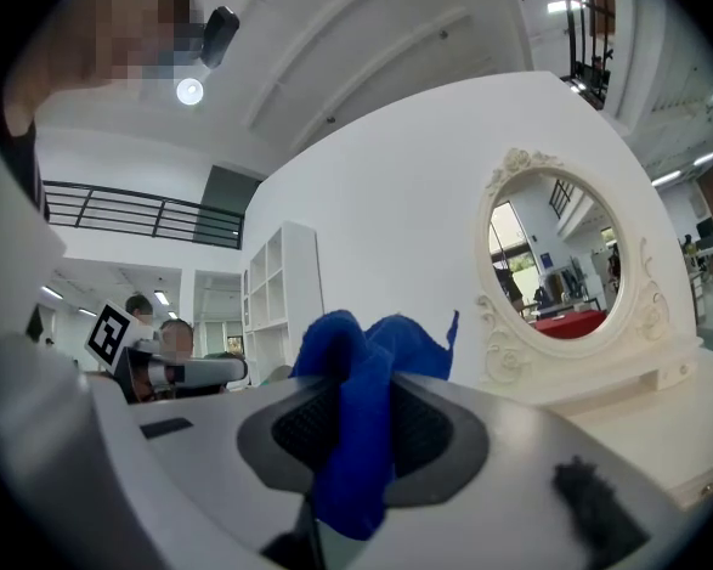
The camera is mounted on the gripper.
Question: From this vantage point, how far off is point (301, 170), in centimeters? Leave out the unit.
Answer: 163.1

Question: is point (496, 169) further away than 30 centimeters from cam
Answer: yes

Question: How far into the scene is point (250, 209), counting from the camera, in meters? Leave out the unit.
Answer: 2.969

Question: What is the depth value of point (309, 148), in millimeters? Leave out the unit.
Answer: 1594

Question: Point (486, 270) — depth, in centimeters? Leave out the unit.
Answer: 52.2

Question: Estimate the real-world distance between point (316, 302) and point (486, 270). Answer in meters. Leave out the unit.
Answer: 0.936

